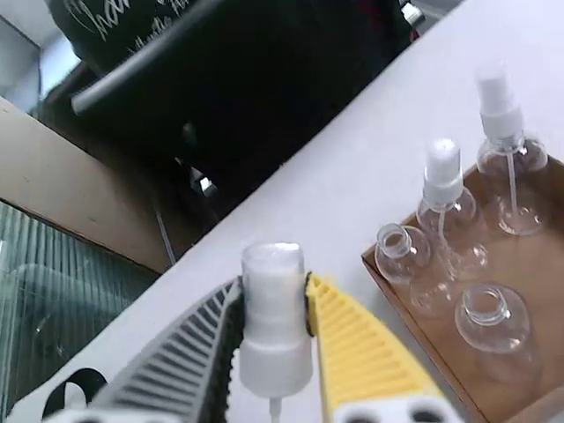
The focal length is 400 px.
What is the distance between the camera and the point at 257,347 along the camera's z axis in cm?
12.4

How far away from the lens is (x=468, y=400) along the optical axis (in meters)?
0.278

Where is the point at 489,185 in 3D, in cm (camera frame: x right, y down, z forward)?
(17.6, -2.4, 33.8)

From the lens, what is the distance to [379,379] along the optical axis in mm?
86

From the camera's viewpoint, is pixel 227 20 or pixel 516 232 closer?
pixel 516 232

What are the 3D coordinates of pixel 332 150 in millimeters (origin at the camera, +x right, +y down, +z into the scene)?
(61, -76, 471)

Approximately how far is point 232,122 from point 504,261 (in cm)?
42.7

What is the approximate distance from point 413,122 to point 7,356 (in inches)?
31.93

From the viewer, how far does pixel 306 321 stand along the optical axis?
0.423 ft

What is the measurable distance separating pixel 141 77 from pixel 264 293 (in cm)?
43.4

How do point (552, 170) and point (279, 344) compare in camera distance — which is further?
point (552, 170)

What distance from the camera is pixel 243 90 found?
0.568m

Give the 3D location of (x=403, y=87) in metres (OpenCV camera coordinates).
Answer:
(0.143, -0.148, 0.468)

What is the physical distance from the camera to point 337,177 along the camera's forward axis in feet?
1.467

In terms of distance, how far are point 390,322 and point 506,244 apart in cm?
11.4

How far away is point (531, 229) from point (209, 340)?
0.311 meters

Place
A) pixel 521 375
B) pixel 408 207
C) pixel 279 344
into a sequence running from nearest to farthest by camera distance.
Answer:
pixel 279 344 → pixel 521 375 → pixel 408 207

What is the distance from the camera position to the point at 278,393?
0.414ft

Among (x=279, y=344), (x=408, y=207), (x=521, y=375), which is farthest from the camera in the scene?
(x=408, y=207)

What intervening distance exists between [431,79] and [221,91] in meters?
0.272

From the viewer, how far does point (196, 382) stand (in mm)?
84

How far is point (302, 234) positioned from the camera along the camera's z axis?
0.438 m

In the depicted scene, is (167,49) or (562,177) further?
(167,49)
